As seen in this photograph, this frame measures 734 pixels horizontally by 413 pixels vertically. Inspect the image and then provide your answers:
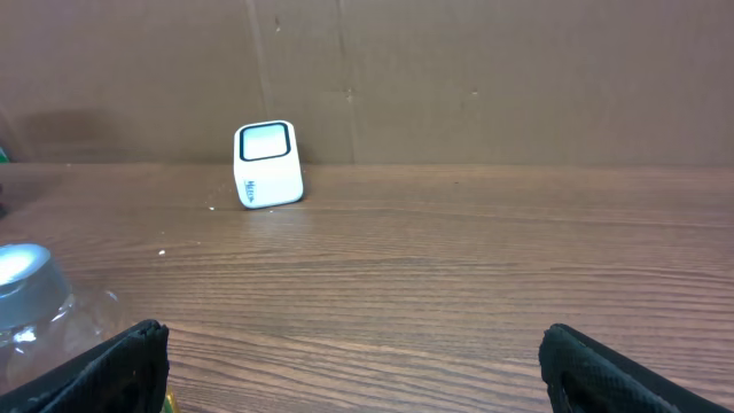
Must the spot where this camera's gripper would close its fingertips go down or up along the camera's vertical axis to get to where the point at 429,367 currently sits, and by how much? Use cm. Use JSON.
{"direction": "down", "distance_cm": 8.8}

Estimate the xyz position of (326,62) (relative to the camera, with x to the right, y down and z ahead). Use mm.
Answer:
(-58, -220, 574)

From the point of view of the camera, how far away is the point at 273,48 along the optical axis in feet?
1.91

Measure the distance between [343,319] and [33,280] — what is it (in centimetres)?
22.3

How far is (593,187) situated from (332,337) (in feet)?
1.35

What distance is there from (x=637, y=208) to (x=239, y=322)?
47.2cm

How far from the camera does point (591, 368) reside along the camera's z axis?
0.07 metres

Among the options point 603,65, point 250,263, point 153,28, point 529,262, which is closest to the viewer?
point 529,262

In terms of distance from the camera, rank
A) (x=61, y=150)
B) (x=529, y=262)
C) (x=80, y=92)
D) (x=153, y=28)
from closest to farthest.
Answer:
(x=529, y=262)
(x=153, y=28)
(x=80, y=92)
(x=61, y=150)

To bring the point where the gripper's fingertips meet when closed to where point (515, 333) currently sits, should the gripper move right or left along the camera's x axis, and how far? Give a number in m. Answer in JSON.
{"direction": "right", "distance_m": 0.124}

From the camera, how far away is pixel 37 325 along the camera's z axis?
162mm

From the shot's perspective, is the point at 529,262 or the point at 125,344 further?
the point at 529,262

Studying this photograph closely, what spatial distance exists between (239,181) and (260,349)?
26.0 cm

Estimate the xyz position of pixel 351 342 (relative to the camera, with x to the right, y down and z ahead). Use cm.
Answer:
(-1.0, 11.4, 30.7)

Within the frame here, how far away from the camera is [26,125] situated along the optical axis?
2.505ft

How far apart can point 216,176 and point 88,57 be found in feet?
1.05

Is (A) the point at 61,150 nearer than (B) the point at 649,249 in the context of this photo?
No

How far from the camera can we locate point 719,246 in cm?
37.6

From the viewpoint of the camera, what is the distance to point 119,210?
55.7cm

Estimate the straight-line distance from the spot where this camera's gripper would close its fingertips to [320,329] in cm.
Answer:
24.2

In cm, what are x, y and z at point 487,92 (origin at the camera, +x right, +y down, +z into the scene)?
(18.2, -16.5, 54.4)

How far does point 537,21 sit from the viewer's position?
48.8cm

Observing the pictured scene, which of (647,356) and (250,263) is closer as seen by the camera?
(647,356)

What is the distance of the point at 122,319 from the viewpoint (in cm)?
35.2

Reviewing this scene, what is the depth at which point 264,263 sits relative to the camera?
41.3 centimetres

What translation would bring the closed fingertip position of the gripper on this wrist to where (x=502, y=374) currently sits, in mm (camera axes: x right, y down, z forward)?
(102, 89, 175)

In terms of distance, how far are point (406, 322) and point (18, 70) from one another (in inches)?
34.31
